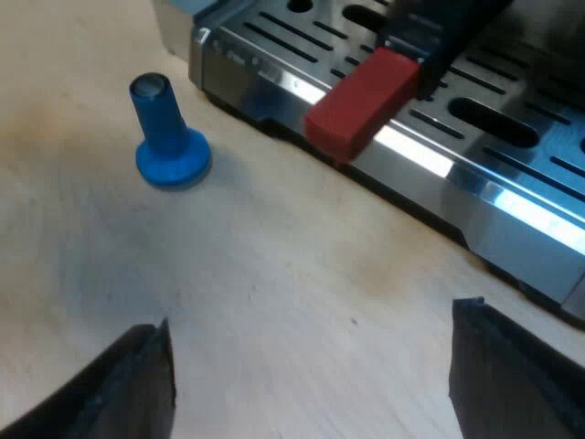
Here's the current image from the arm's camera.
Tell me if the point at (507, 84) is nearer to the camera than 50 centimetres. Yes.
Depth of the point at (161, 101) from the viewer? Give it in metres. About 0.338 metres from the camera.
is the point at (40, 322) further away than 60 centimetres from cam No.
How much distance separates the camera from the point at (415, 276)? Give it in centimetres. The point at (415, 276) sits about 33.5 centimetres away.
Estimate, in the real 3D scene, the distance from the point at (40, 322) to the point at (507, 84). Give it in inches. Just about 12.3 inches.
